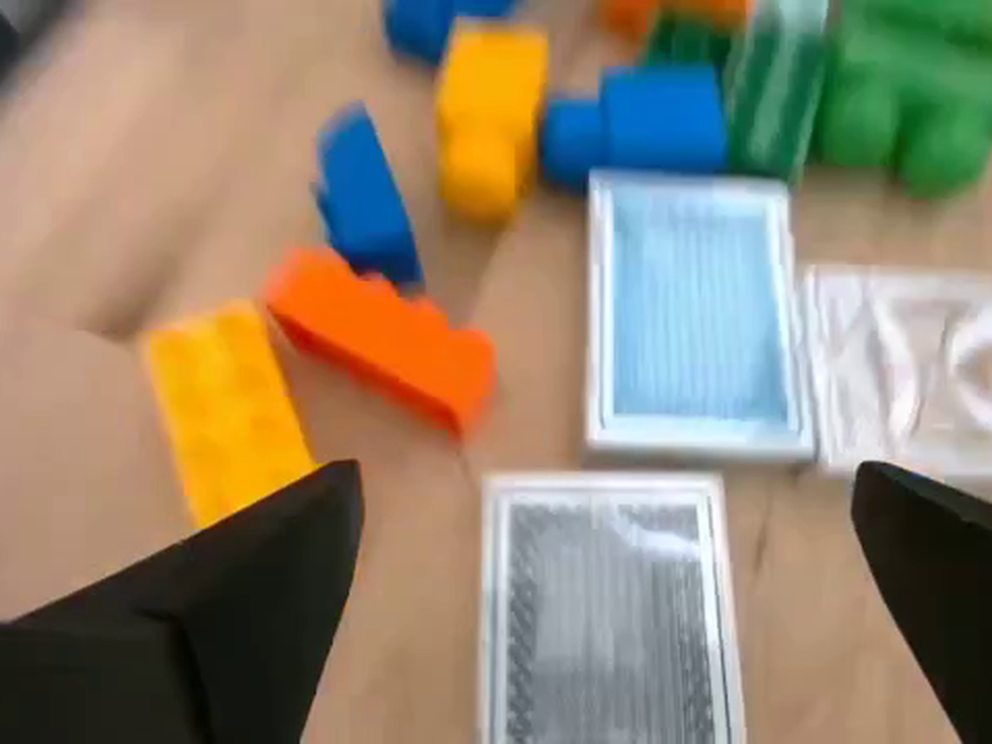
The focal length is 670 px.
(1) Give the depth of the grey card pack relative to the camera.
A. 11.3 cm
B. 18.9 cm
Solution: B. 18.9 cm
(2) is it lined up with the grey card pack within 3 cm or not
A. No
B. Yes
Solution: A. No
